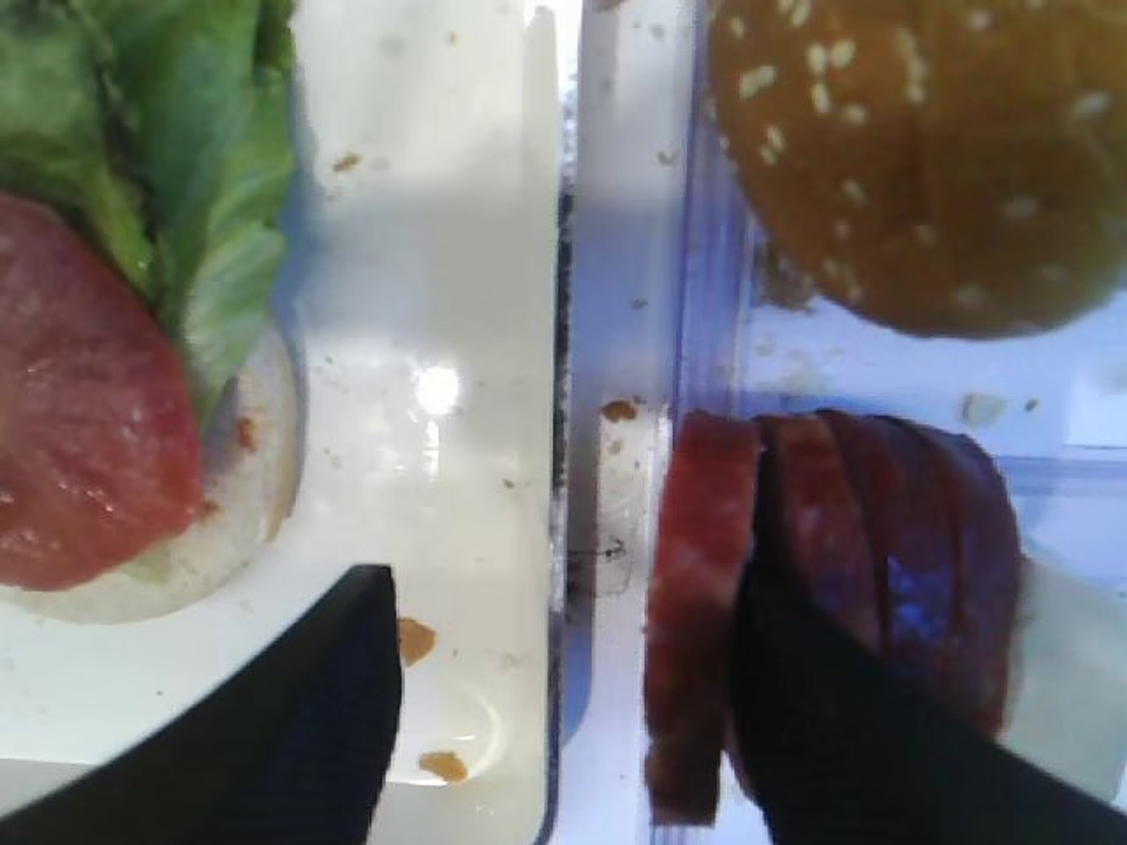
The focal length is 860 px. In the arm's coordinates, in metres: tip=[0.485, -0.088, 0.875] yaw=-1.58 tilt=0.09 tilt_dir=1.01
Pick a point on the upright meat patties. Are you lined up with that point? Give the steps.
Upright meat patties: at (703, 601)
Spot straight below the gripper: (588, 463)
Error right in the image: about 0.018 m
Error up in the image: about 0.008 m, after correcting for the viewing angle (in raw pixels, the point is below the landing spot)
Image right, in the arm's axes = (cos(yaw), sin(yaw)) = (cos(-1.58), sin(-1.58)) = (-0.009, -1.000)
Image up, in the arm's axes = (-sin(yaw), cos(yaw)) = (1.000, -0.009)
Move = error right * image right + error up * image up = 0.018 * (-0.009, -1.000) + 0.008 * (1.000, -0.009) = (0.008, -0.018) m
New position = tip + move = (0.485, -0.088) + (0.008, -0.018) = (0.493, -0.106) m
Length of the move = sqrt(0.008^2 + (-0.018)^2) = 0.01970 m
Lined up (within 0.02 m)? 0.01970 < 0.02, so yes
